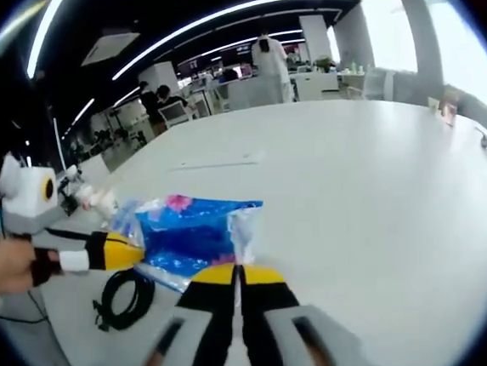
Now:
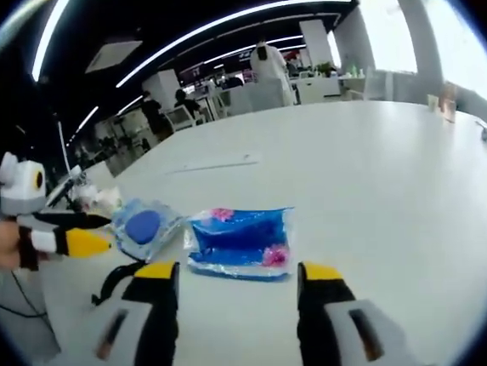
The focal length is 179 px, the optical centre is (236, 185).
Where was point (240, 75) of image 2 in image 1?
[237, 68]
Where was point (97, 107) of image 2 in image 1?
[93, 99]
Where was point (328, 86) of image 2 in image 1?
[326, 81]
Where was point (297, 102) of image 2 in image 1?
[295, 98]
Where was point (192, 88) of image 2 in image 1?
[189, 79]
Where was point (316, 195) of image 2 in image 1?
[314, 202]
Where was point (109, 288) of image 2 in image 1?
[109, 294]
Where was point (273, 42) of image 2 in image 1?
[272, 36]
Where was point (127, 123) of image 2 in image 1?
[123, 116]
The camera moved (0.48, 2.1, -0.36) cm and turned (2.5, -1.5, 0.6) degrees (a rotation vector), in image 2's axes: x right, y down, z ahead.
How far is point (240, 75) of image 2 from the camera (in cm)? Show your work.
Same point in image 1: (237, 68)
Lens distortion: too large to triangulate
Depth by eye ≈ 281.4 cm
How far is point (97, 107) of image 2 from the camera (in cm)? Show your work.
Same point in image 1: (93, 99)
Lens distortion: too large to triangulate
Depth by eye ≈ 399.6 cm
